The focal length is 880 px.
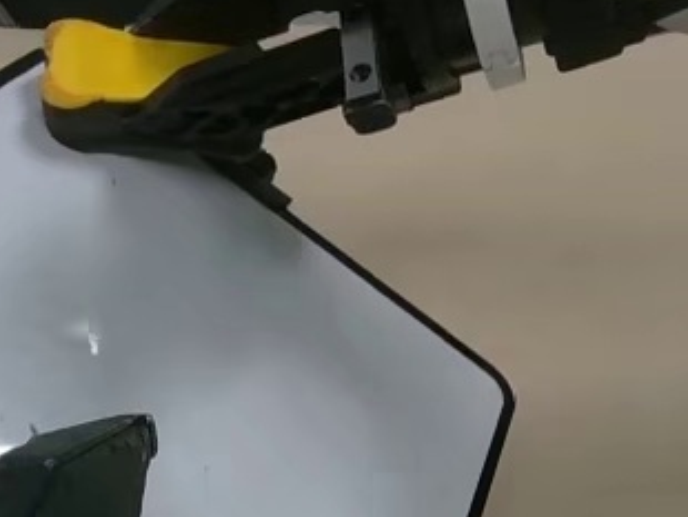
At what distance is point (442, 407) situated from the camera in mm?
276

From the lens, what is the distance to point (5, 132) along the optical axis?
0.247m

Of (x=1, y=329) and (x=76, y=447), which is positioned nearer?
(x=76, y=447)

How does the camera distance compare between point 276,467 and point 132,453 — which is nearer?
point 132,453

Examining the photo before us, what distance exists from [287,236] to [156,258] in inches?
1.88

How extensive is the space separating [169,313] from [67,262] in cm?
2.9

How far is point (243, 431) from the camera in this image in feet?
0.751

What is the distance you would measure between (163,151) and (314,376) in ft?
0.261

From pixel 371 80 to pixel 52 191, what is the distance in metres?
0.093

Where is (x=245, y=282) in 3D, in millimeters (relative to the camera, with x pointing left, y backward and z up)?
(29, -259, -8)

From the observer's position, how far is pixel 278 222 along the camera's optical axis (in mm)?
281

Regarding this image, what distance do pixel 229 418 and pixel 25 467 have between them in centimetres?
15.5

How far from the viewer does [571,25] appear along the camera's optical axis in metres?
0.220

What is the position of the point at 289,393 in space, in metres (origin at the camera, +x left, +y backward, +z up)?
(0.015, -0.245, -0.038)

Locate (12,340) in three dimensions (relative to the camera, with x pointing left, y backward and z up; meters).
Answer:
(0.078, -0.208, -0.020)

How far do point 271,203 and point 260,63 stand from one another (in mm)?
56

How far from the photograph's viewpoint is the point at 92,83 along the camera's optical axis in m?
0.248

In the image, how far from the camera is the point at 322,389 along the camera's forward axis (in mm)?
252

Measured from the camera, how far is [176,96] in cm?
24.5

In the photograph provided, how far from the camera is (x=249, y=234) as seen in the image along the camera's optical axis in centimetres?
27.1
